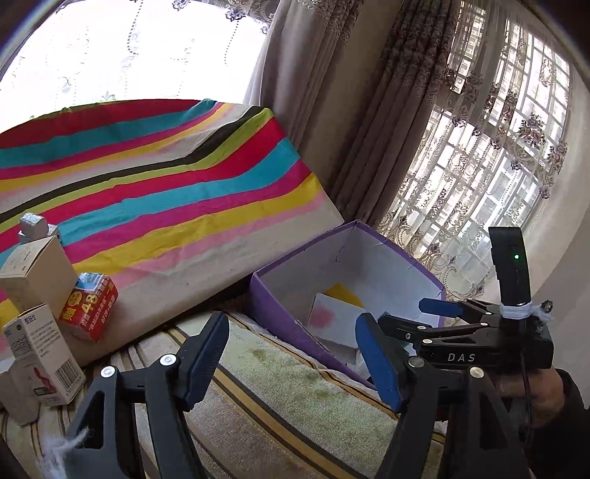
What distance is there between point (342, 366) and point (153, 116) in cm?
74.1

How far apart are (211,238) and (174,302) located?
0.371 feet

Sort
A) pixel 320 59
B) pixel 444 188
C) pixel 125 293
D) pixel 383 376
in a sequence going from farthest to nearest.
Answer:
pixel 444 188, pixel 320 59, pixel 125 293, pixel 383 376

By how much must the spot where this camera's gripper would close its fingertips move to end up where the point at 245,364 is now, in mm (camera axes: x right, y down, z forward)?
(-32, 43, 15)

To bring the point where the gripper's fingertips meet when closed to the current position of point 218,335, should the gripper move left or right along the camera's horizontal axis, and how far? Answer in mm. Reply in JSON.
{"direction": "left", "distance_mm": 34}

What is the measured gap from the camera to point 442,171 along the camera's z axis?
86.4 centimetres

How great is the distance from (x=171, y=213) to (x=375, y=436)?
1.148 ft

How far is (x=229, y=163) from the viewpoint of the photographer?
1.578ft

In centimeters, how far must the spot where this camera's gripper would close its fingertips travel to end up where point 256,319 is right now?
14.7

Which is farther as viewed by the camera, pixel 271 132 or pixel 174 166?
pixel 271 132

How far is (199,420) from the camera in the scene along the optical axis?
98 millimetres

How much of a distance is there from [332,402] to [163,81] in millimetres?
812

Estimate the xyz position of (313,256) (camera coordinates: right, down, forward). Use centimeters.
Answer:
(3.8, 0.3, 39.1)

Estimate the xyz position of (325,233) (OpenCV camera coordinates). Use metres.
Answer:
(0.055, -0.036, 0.370)

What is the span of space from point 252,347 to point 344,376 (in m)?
0.08

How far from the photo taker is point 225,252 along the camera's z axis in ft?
0.90

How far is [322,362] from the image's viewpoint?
206 mm

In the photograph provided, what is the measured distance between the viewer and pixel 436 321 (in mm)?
327

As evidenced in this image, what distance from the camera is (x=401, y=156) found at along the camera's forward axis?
0.85m

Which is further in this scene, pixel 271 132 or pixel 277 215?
pixel 271 132

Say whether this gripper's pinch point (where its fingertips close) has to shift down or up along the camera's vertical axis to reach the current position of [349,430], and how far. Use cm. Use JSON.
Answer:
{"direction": "down", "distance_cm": 7.5}

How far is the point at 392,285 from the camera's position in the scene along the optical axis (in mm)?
458

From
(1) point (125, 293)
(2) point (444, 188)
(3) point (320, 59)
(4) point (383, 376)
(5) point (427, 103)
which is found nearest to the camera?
(4) point (383, 376)

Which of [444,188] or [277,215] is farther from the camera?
[444,188]

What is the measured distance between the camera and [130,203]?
0.28 meters

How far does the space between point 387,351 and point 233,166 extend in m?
0.49

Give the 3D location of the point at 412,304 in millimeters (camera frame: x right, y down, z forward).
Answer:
(263, 106, 435)
